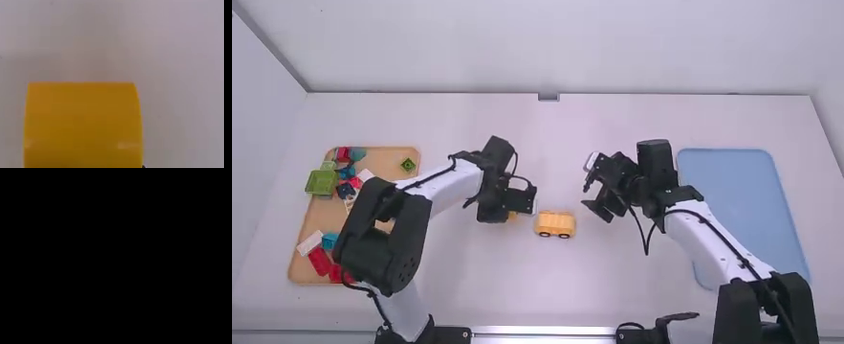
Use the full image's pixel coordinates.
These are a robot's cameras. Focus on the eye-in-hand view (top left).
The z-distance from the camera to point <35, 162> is 74 mm.
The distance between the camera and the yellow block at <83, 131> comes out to 76 mm.
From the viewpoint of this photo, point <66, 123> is 76 mm away.
